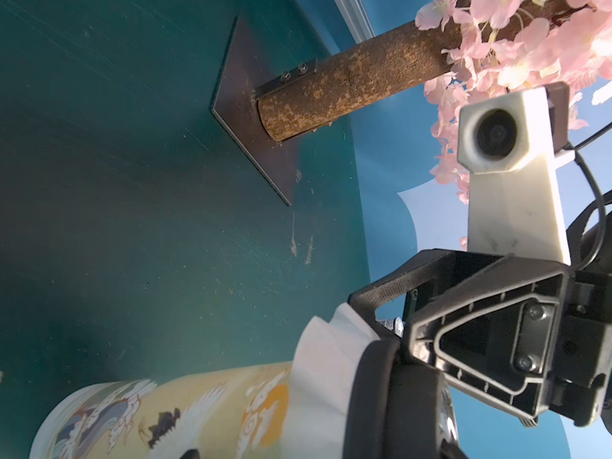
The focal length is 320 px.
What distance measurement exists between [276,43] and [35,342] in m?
0.380

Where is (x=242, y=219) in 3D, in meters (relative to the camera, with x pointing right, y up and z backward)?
(-0.059, 0.007, -0.307)

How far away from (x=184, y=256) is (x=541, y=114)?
227 mm

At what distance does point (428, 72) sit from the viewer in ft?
0.985

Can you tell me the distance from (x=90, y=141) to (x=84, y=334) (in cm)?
10.3

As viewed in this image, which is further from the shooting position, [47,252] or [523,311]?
[47,252]

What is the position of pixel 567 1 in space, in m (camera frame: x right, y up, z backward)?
(0.187, 0.152, -0.235)

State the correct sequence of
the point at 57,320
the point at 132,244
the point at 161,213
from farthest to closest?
the point at 161,213 → the point at 132,244 → the point at 57,320

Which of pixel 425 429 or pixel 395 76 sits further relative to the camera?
pixel 395 76

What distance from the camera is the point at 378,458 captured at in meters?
0.072

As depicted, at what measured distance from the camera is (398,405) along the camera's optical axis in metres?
0.082

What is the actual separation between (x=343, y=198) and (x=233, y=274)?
304 mm

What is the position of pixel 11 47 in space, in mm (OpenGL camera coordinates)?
(-145, 83, -175)

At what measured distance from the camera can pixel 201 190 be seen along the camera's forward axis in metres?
0.268

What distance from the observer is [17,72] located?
0.175m

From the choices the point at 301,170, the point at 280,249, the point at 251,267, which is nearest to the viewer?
the point at 251,267

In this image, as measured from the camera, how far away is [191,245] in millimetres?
250

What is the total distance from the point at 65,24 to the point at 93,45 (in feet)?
0.048

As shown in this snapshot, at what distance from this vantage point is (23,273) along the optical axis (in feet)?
0.523

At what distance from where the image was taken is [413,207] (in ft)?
2.144

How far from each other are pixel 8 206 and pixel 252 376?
0.144 m

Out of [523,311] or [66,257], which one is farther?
[66,257]

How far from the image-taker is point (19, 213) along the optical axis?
0.163m
